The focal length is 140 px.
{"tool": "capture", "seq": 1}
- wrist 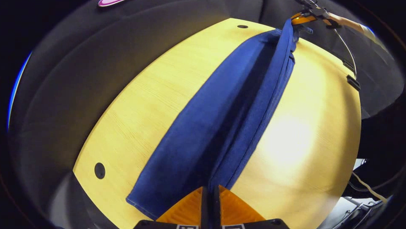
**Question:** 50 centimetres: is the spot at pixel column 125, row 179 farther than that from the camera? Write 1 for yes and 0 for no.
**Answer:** 0

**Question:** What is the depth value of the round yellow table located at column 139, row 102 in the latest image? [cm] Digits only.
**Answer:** 36.6

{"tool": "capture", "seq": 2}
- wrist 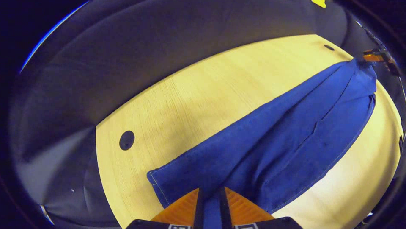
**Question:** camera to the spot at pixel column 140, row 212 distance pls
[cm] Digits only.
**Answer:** 18.6

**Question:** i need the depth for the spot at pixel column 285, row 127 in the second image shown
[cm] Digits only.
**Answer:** 21.1

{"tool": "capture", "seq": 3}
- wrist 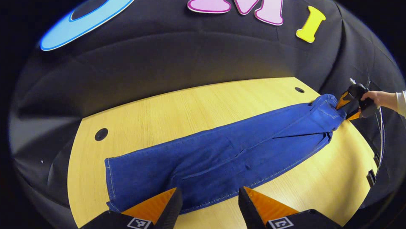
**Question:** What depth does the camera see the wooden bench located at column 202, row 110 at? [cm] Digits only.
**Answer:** 41.0

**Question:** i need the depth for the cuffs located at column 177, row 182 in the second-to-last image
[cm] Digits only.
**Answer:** 20.9

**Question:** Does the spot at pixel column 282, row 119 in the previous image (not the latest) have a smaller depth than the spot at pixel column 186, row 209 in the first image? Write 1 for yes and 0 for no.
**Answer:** 0

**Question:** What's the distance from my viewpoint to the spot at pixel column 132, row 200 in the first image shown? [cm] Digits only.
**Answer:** 22.9

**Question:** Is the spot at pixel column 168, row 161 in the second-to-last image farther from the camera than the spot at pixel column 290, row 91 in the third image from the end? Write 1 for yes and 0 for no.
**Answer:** 0

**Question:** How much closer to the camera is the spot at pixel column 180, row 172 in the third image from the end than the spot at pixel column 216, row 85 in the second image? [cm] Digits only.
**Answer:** 5.3

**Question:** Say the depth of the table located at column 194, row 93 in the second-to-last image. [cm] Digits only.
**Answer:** 31.0

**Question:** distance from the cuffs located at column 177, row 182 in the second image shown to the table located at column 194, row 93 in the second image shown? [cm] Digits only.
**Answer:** 21.7

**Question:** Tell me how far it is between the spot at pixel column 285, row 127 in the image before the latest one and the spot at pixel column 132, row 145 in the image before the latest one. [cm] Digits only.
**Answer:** 32.6

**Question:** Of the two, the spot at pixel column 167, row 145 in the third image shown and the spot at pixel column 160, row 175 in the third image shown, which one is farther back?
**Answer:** spot at pixel column 167, row 145 in the third image shown

